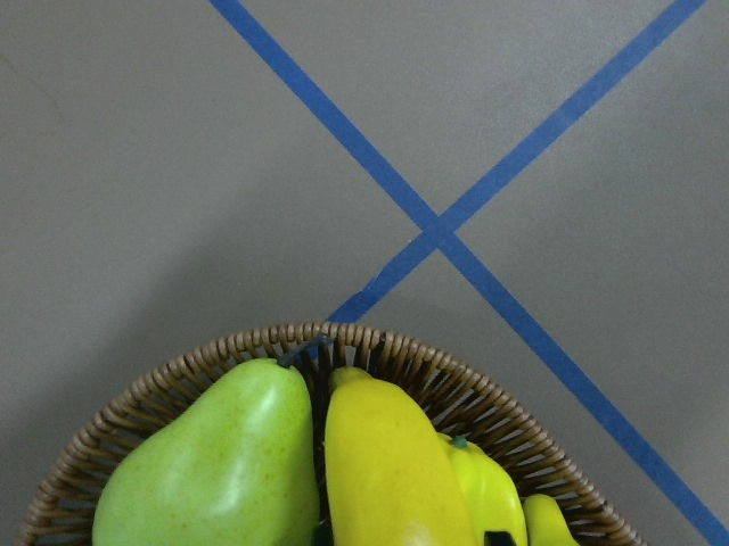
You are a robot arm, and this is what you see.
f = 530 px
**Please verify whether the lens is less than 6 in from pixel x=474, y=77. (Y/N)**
N

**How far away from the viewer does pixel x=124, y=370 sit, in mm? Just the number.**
238

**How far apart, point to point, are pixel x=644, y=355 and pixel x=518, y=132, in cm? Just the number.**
11.7

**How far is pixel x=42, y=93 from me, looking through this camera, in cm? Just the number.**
24.3

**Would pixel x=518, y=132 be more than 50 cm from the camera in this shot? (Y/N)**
N

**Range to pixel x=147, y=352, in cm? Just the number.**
23.8

